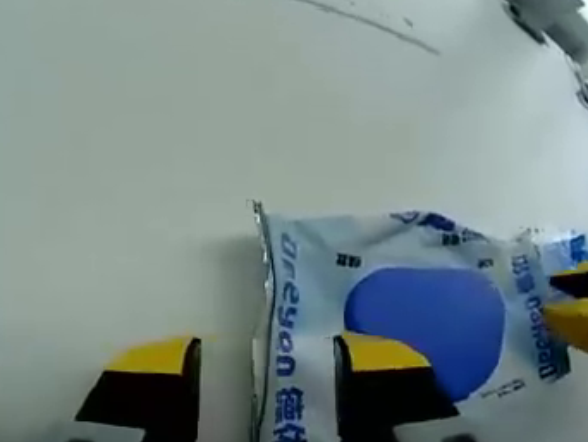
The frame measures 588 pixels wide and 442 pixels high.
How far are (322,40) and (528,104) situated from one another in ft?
1.176

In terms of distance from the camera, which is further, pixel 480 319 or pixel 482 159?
pixel 482 159

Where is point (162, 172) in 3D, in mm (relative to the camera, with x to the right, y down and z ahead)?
(-60, -22, 159)

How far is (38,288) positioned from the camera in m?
0.115

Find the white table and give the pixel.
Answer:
(49, 54)

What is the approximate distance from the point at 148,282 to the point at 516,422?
240 mm

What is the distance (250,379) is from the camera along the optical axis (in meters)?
0.137

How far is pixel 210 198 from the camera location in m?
0.165

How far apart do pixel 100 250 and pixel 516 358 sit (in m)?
0.237

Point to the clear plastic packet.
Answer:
(401, 319)

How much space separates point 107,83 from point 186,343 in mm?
144

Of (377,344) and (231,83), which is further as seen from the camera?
(231,83)

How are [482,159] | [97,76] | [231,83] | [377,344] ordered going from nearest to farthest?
[377,344] < [97,76] < [231,83] < [482,159]

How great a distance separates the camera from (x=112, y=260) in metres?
0.134

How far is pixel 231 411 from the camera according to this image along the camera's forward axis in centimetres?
12.8

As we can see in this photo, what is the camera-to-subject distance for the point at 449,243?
208 mm

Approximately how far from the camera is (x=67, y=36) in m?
0.167

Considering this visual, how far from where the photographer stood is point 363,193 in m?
0.205

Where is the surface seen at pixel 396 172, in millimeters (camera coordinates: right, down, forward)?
(66, -30, 226)
